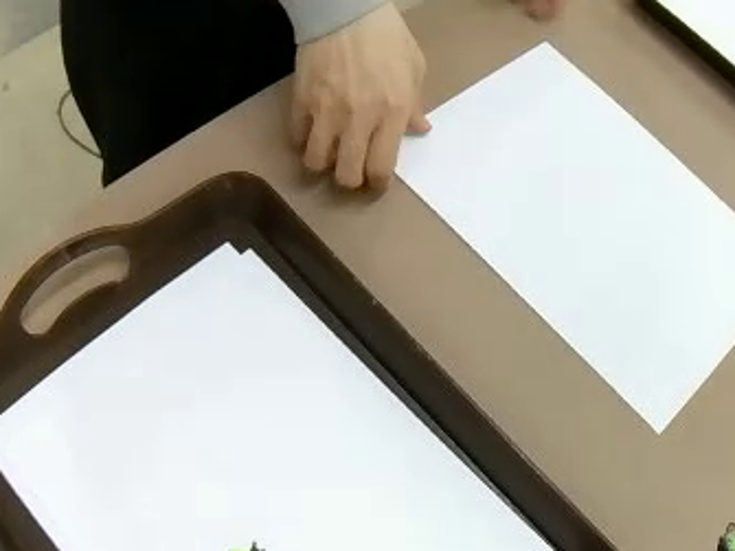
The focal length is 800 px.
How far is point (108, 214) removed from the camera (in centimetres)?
53.9

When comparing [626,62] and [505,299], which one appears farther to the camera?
[626,62]

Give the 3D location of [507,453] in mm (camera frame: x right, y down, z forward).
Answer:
(85, 109, 473)

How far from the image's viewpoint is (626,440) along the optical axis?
0.512m

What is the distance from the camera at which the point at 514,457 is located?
472mm

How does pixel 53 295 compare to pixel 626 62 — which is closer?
pixel 53 295

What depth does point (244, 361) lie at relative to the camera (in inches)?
19.67

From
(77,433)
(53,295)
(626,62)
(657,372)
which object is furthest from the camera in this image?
(626,62)

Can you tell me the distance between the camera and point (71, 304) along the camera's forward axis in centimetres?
50.0

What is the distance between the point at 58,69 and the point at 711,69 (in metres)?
1.512

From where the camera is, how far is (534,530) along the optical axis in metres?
0.470

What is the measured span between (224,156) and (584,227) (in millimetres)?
276

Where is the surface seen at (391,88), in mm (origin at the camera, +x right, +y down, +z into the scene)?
(15, -128, 535)

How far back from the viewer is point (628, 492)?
0.495 metres

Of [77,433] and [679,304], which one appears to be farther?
[679,304]

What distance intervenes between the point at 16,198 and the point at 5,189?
37 mm

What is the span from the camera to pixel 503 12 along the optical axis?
2.256 feet

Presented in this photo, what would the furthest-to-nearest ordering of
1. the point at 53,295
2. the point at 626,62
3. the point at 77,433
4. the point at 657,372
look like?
the point at 626,62 → the point at 657,372 → the point at 53,295 → the point at 77,433

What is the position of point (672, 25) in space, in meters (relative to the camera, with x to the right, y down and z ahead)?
(0.288, -0.246, 0.699)

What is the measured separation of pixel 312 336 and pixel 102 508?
17.3 cm

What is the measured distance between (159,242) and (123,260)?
0.087 ft

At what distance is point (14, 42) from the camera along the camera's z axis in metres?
1.753

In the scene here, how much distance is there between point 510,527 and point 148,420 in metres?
0.235
